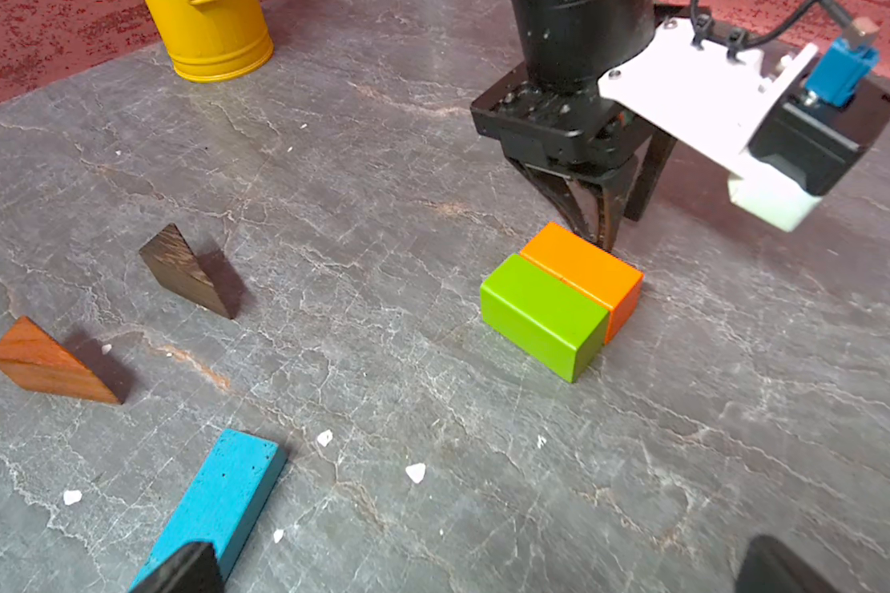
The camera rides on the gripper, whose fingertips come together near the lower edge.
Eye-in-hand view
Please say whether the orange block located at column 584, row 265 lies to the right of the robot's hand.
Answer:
yes
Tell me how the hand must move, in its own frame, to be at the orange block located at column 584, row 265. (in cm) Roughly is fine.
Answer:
right 6 cm, down 4 cm, forward 19 cm
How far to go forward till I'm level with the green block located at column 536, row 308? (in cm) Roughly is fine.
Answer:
around 17 cm
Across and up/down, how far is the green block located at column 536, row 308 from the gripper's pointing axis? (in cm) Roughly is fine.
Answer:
right 3 cm, down 5 cm
